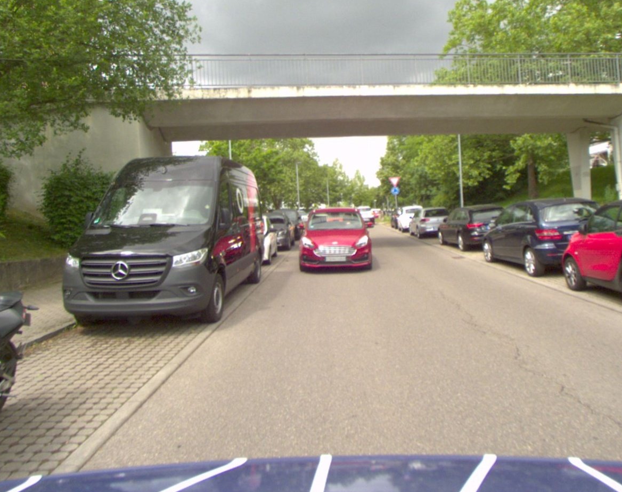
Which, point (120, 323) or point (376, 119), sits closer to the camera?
point (120, 323)

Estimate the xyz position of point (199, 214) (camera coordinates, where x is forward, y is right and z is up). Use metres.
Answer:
(8.20, -1.86, 0.54)

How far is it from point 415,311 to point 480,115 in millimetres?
12685

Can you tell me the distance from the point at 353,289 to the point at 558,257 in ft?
13.5

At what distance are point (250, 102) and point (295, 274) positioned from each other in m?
6.98

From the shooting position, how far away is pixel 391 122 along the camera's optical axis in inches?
726

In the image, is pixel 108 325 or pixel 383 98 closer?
pixel 108 325

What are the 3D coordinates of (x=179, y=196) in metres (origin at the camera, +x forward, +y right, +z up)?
(8.31, -2.23, 0.85)

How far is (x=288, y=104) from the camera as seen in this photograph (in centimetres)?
1685

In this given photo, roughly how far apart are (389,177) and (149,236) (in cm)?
3363

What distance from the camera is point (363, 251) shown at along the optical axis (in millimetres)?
12402

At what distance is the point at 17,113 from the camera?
9331 mm

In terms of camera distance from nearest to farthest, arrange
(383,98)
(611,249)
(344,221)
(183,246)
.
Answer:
(183,246) < (611,249) < (344,221) < (383,98)

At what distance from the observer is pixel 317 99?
16586 mm

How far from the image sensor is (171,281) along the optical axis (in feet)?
20.3

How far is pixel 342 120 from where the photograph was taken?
17862 mm

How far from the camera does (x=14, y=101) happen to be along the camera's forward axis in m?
8.88

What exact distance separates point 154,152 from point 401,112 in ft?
30.9

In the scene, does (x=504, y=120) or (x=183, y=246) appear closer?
(x=183, y=246)

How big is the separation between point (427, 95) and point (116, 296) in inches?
549

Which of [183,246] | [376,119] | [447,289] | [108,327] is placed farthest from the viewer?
[376,119]

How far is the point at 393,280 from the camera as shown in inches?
445

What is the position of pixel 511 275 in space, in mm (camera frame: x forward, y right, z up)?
(11094, 4640, -671)
